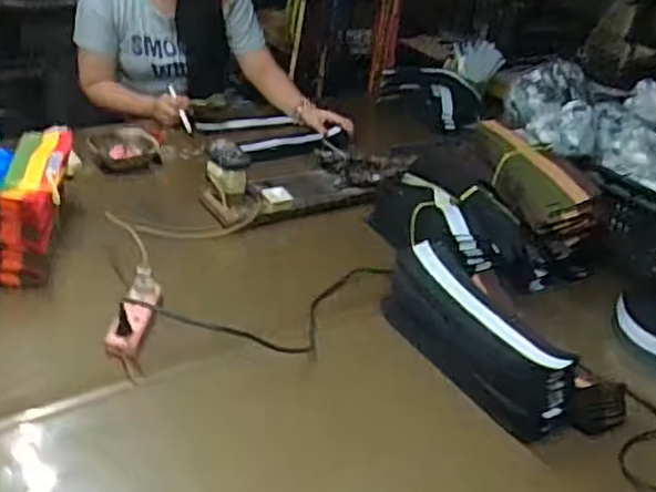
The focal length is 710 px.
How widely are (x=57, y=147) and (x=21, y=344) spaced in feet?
1.128

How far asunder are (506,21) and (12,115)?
1684 mm

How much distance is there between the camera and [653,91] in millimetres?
1332

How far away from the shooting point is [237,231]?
1.317 meters

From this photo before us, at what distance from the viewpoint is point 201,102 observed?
1682 mm

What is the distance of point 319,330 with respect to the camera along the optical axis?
106.3 cm

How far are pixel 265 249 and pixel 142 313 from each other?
361 millimetres

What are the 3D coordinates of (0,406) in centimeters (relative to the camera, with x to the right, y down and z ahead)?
(-48.7, 23.8, 106.3)

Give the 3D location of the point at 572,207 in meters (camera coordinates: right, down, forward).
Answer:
(0.377, -0.059, 1.102)

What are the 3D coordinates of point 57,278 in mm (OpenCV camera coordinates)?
(-434, 52, 1145)

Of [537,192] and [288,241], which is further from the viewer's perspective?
[288,241]

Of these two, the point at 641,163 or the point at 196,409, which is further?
the point at 641,163

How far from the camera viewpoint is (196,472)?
2.764ft

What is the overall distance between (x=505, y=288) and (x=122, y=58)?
1.174 metres

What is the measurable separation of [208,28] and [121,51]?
0.833 ft

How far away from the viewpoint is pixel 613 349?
1.140m

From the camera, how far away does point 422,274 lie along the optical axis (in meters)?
1.036

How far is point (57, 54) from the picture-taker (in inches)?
89.02

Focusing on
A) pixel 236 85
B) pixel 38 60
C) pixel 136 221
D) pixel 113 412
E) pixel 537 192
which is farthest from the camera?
pixel 38 60

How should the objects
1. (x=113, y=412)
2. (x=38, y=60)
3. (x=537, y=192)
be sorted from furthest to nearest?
(x=38, y=60), (x=537, y=192), (x=113, y=412)

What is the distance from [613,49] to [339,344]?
1595mm

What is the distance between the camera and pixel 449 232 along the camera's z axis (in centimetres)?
112.3

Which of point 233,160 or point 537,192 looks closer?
point 537,192
